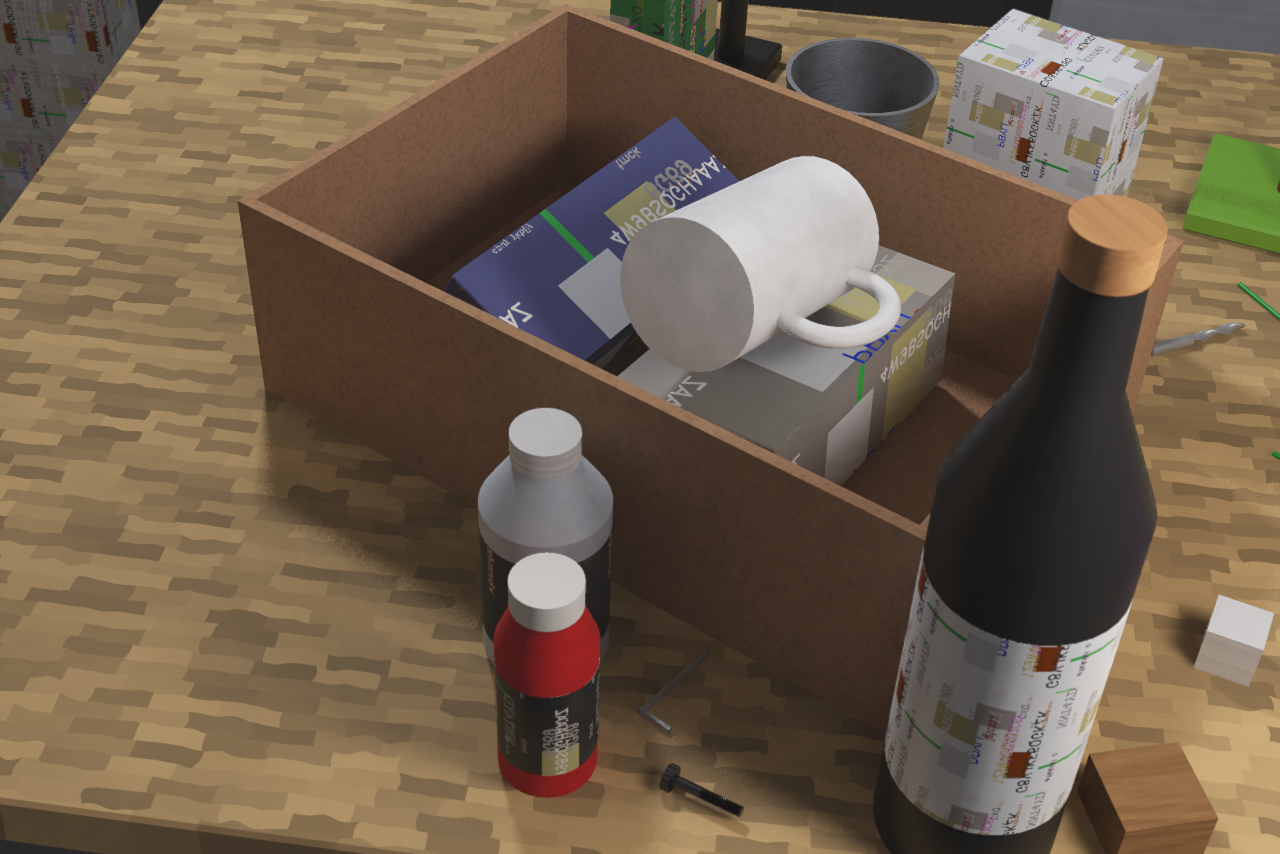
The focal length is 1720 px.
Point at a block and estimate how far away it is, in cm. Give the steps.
Location: (1146, 801)
Endpoints: (1086, 811), (1206, 795)
Span in the image = sqrt((1206 - 1086)^2 + (811 - 795)^2) = 121 px
Real span ≈ 4.9 cm
Distance from the camera = focal length * real span / span in the image = 1720 * 4.9 / 121 = 69.7 cm
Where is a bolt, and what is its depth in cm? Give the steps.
Location: (696, 790)
Endpoints: (663, 774), (741, 813)
Span in the image = sqrt((741 - 663)^2 + (813 - 774)^2) = 87 px
Real span ≈ 3.6 cm
Distance from the camera = focal length * real span / span in the image = 1720 * 3.6 / 87 = 71.2 cm
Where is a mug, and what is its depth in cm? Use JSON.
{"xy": [756, 267], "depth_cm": 75.2}
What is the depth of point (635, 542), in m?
0.791
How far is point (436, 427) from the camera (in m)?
0.838
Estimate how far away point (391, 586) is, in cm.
81.2
